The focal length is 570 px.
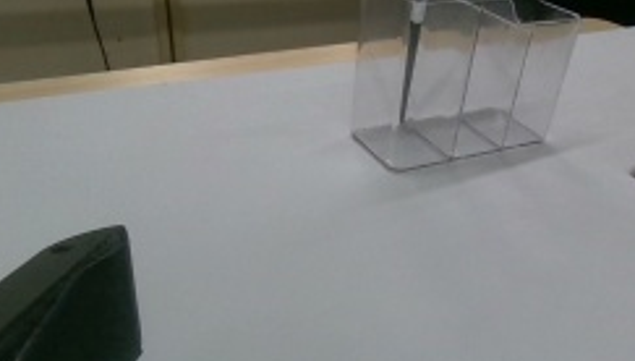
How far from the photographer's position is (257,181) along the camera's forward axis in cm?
32.5

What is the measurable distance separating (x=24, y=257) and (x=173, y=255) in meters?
0.066

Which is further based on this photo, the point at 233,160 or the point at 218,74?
the point at 218,74

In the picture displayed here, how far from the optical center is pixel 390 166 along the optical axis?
1.108 ft

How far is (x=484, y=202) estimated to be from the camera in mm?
317

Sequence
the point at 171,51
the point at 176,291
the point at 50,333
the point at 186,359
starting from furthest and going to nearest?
the point at 171,51, the point at 176,291, the point at 186,359, the point at 50,333

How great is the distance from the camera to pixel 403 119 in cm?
32.2

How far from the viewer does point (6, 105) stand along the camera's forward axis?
39.1 centimetres

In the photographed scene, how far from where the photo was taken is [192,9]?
153.9 centimetres

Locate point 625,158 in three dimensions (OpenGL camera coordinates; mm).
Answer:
(207, 15, -371)

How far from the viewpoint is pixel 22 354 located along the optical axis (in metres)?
0.062

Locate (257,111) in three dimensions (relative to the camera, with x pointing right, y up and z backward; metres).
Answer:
(-0.042, 0.048, -0.403)

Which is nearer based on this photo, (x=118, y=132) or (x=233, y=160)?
(x=233, y=160)

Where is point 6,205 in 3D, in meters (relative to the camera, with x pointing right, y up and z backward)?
(-0.158, -0.013, -0.296)

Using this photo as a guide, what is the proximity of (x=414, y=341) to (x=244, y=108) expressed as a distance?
0.759 feet

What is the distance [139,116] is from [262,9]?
133.1 centimetres

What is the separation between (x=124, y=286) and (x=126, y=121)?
314 millimetres

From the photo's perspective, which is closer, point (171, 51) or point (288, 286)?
point (288, 286)

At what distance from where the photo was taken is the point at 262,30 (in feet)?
5.497

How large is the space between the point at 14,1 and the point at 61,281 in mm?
1448

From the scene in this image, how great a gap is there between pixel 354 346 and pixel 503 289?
0.080 metres

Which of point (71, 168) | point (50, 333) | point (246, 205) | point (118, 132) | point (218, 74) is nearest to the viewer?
point (50, 333)

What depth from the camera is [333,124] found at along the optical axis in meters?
0.391
